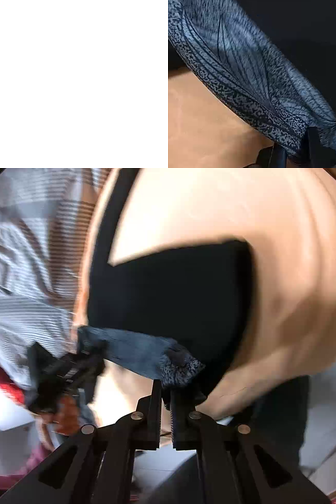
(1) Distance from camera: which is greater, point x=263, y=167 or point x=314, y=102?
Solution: Point x=314, y=102, I'd say.
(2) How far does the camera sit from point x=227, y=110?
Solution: About 5.2 in from the camera.
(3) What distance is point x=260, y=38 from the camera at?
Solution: About 5.4 in.
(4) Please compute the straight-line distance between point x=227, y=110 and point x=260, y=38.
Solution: roughly 2.2 in
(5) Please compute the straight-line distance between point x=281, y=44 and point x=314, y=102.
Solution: Around 2.0 in, point to point.
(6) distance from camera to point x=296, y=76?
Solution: Its depth is about 5.5 in.
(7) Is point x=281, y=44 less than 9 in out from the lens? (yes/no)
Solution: yes
